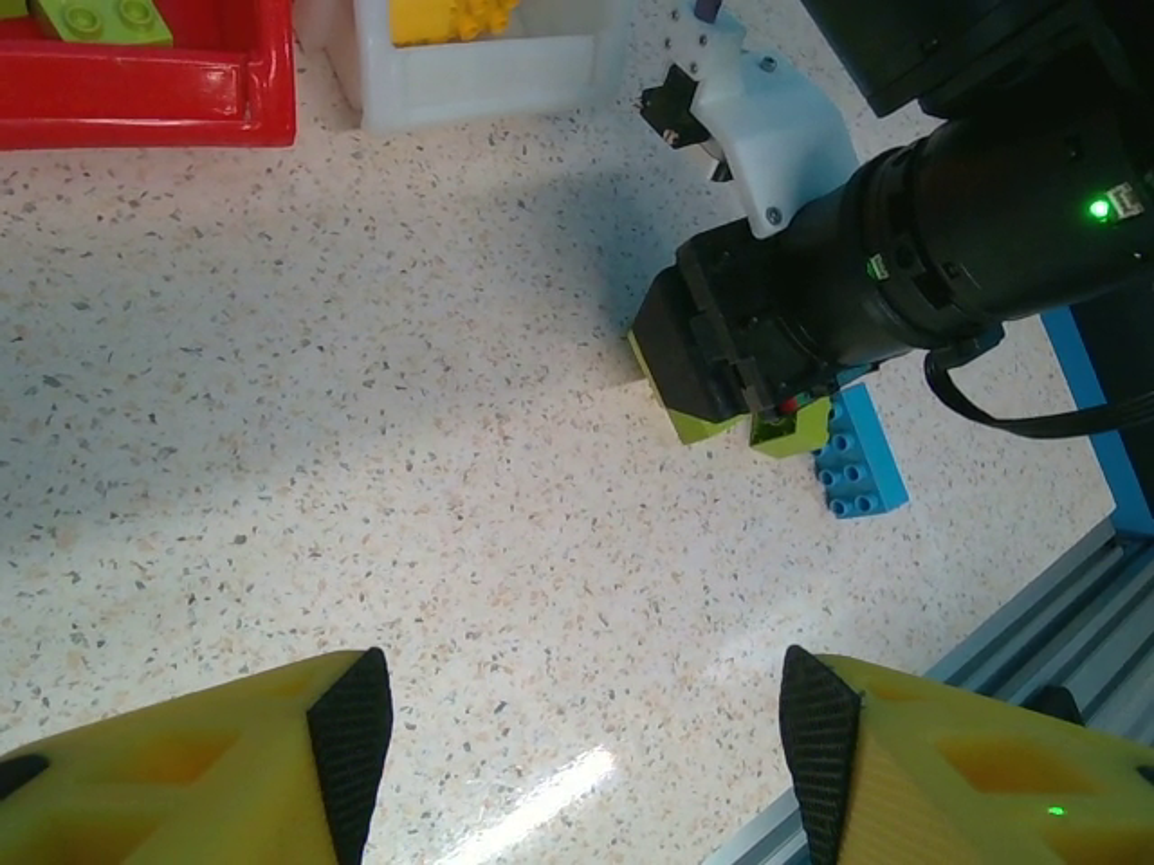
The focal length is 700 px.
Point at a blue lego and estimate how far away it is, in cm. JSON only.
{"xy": [859, 476], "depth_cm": 34.0}
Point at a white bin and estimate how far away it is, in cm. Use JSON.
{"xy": [559, 58], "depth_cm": 28.8}
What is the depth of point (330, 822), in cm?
7.6
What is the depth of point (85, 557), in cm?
21.1
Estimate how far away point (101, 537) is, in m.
0.214
